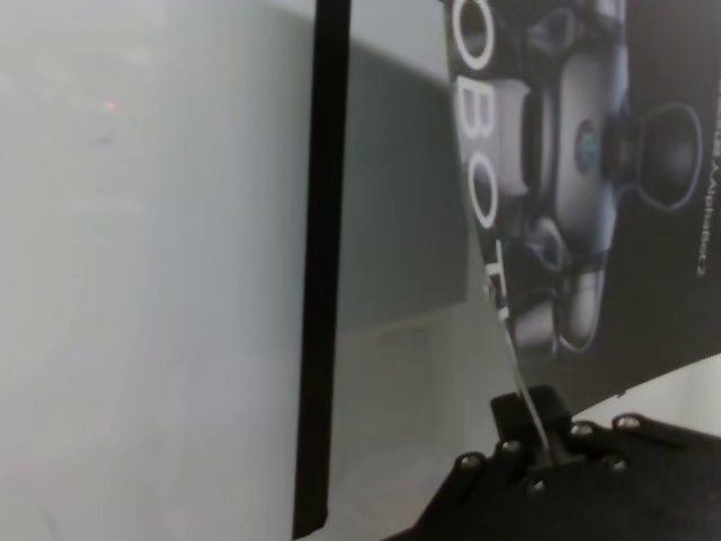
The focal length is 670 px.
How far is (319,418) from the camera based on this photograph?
0.23m

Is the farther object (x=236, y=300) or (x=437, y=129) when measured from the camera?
(x=437, y=129)

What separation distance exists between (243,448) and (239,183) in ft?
0.26

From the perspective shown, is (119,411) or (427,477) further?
(427,477)

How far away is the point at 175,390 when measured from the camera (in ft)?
0.61

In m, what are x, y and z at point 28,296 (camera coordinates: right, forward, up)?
(-0.078, 0.157, -0.003)

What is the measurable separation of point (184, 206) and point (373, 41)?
9.2cm

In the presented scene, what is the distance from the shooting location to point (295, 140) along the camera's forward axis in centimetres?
20.6

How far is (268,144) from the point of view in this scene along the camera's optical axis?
0.653ft

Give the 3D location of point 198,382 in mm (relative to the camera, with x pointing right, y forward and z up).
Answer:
(-48, 191, -28)

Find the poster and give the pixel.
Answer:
(632, 169)

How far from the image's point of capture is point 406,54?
241mm

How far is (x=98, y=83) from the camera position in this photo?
0.16 m

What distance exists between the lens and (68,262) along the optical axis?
0.16m

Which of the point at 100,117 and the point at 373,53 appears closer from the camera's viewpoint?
the point at 100,117

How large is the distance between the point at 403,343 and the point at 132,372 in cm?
10.8

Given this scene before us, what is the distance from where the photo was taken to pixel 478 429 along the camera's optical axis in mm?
299

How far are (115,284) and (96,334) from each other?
0.043ft
